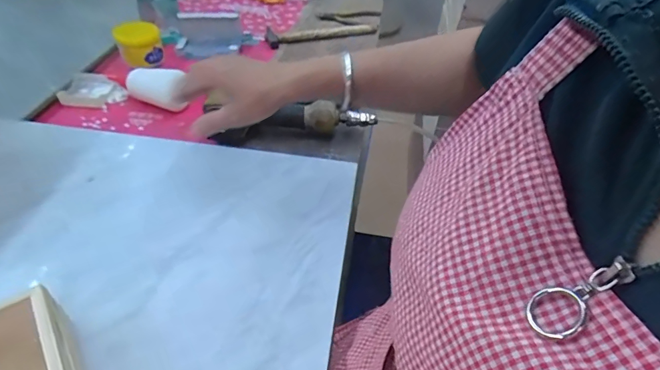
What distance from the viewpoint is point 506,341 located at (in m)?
0.146

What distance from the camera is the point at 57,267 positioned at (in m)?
0.427

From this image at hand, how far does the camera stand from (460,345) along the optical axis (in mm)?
159

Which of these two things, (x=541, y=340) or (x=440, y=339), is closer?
(x=541, y=340)

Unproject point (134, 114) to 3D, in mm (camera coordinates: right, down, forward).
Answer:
(-319, -115, 662)

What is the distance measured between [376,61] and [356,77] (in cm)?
2.7

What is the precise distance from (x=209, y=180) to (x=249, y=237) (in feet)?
0.361

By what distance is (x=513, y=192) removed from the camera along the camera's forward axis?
0.172m

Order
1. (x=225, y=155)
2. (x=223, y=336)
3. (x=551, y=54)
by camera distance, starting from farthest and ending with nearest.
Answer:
(x=225, y=155), (x=223, y=336), (x=551, y=54)

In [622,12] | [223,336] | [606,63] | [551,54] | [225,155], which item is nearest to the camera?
[622,12]

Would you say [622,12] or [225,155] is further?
[225,155]

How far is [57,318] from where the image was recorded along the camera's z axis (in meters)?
0.330

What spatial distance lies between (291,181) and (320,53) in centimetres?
44.2

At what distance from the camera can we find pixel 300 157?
56.9 centimetres

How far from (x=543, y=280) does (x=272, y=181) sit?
407 mm

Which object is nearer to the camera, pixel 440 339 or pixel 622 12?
pixel 622 12

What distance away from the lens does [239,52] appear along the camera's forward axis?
827 millimetres

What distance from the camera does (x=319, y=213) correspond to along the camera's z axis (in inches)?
19.71

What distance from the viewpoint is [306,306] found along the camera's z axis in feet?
1.327

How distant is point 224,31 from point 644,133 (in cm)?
86.2

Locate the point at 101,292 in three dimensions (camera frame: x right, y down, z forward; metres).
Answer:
(-0.234, 0.110, 0.413)

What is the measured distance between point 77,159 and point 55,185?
0.048 m

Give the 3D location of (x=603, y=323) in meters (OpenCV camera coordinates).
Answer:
(0.092, 0.047, 0.135)
